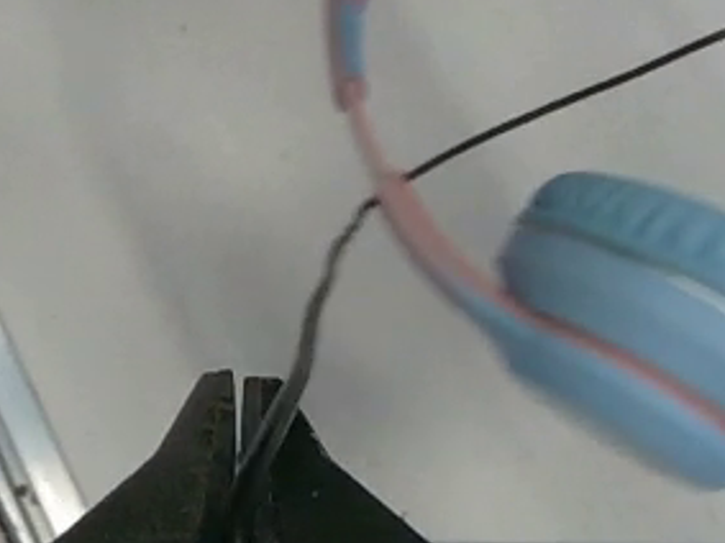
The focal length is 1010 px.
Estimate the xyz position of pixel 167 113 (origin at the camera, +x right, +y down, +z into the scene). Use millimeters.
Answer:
(-101, -81, 509)

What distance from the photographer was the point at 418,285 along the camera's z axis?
52.0cm

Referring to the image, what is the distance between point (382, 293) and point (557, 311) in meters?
0.257

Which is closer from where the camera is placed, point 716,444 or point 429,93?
point 716,444

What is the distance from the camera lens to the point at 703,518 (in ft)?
1.735

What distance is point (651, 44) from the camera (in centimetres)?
56.9

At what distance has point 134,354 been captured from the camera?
1.594 ft

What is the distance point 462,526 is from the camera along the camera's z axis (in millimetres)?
504

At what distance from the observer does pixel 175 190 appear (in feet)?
1.653

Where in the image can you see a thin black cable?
(613, 83)

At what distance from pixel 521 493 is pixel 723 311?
285 mm

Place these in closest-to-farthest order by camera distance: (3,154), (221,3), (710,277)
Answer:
(710,277)
(3,154)
(221,3)

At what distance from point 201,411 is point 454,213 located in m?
0.414

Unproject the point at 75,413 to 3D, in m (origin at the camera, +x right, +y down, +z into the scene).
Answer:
(-0.138, 0.068, 0.476)

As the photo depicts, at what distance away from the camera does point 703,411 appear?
0.826ft

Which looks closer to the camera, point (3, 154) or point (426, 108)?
point (3, 154)

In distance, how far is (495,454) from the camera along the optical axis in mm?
514

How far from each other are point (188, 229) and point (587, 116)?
223 mm
